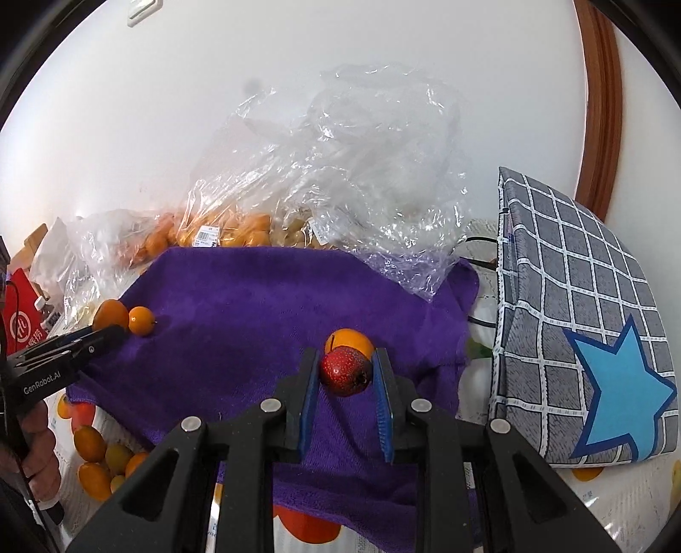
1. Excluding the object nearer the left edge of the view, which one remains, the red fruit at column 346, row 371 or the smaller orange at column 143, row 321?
The red fruit
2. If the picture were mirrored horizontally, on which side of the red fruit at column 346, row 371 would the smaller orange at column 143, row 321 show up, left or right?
Right
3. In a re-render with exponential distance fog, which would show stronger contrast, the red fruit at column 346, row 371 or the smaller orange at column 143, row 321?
The red fruit
